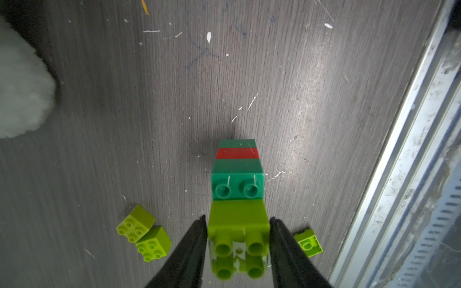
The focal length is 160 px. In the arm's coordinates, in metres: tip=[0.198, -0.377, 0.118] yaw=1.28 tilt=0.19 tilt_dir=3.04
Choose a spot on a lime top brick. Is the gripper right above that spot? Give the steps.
Lime top brick: at (237, 239)
Where the gripper would land: (235, 229)
Offset right in the picture ≈ 0.001 m
Offset up in the picture ≈ 0.007 m, after correcting for the viewing angle (in raw pixels, the point is below the landing spot)
Picture right, in the arm's axes = (cos(yaw), sin(yaw)) = (cos(1.28), sin(1.28)) = (0.287, 0.958)
Picture up, in the arm's axes = (-sin(yaw), cos(yaw)) = (-0.958, 0.287)
Move = offset right × picture right + offset up × picture up = 0.001 × (0.287, 0.958) + 0.007 × (-0.958, 0.287) = (-0.006, 0.003) m
Target = tip + move = (0.198, -0.377) + (-0.006, 0.003) = (0.192, -0.374) m
Distance to move = √((-0.006)² + 0.003²) = 0.007 m
Lined up (within 0.02 m)? 0.007 < 0.02, so yes
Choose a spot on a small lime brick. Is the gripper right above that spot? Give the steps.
Small lime brick: at (307, 243)
Where the gripper would land: (235, 229)
Offset right in the picture ≈ 0.096 m
Offset up in the picture ≈ -0.114 m
Picture right, in the arm's axes = (cos(yaw), sin(yaw)) = (cos(1.28), sin(1.28)) = (0.287, 0.958)
Picture up, in the arm's axes = (-sin(yaw), cos(yaw)) = (-0.958, 0.287)
Move = offset right × picture right + offset up × picture up = 0.096 × (0.287, 0.958) + (-0.114) × (-0.958, 0.287) = (0.137, 0.059) m
Target = tip + move = (0.198, -0.377) + (0.137, 0.059) = (0.335, -0.318) m
Distance to move = √(0.137² + 0.059²) = 0.149 m
Lined up (within 0.02 m)? 0.149 ≥ 0.02, so no
